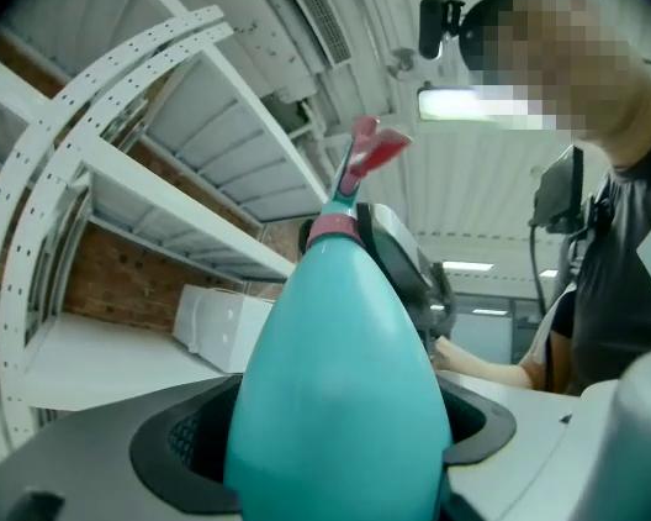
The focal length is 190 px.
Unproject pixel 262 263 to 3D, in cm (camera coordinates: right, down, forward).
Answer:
(-20.2, 0.8, 58.2)

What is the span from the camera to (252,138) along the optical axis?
2.158 ft

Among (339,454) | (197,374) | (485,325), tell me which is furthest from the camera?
(485,325)

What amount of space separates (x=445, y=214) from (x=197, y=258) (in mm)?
2691

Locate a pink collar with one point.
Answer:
[331, 229]

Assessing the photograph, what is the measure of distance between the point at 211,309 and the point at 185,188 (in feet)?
2.498

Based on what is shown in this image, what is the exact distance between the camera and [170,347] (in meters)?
0.547

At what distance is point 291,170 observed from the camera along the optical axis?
2.625 ft

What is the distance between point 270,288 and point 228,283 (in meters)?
0.314

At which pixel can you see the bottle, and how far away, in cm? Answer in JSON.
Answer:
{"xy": [340, 399], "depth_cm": 5.4}

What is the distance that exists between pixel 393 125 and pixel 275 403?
1.681m

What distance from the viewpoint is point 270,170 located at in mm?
822

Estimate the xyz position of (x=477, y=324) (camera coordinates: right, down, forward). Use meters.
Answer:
(3.143, 1.229, 3.063)

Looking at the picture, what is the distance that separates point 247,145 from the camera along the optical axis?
0.690 metres

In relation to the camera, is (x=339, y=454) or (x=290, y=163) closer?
(x=339, y=454)

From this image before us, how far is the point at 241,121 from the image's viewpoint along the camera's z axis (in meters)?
0.584

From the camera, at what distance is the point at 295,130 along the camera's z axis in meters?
1.278

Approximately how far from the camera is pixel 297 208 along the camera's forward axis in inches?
42.64

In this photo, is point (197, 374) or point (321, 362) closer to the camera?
point (321, 362)
